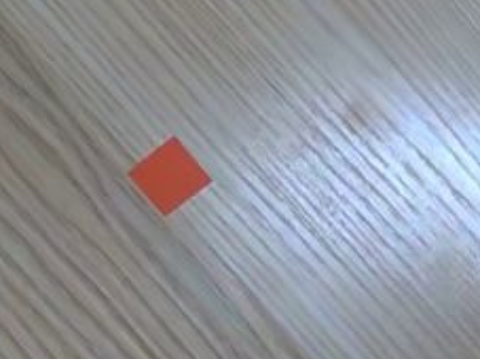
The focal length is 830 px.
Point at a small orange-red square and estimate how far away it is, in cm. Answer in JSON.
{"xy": [168, 176], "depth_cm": 26.8}
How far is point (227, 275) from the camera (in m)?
0.269
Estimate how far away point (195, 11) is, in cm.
27.8
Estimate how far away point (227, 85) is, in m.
0.278
